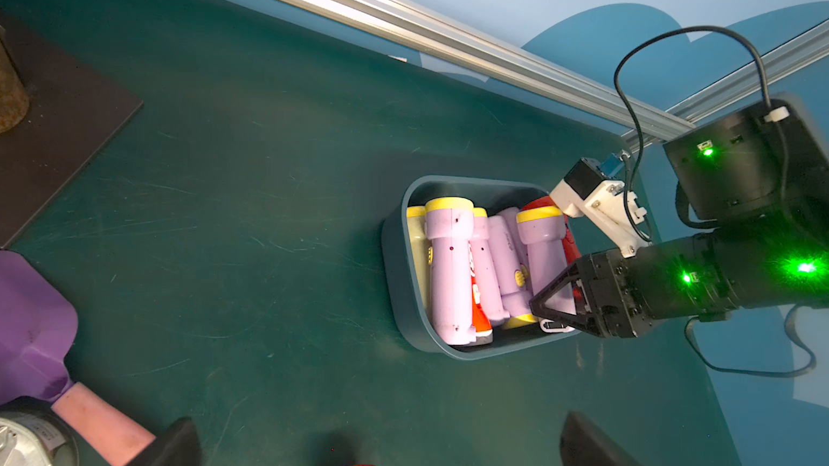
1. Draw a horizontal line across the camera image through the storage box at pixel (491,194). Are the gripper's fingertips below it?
yes
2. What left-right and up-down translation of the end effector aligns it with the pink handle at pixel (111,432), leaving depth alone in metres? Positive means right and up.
[-0.162, -0.122]
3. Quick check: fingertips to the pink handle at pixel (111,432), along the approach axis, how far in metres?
0.075
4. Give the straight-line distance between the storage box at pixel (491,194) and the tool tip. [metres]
0.355
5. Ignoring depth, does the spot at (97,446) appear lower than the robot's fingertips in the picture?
yes
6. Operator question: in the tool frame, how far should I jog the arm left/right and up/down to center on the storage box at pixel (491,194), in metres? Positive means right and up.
[0.130, -0.087]
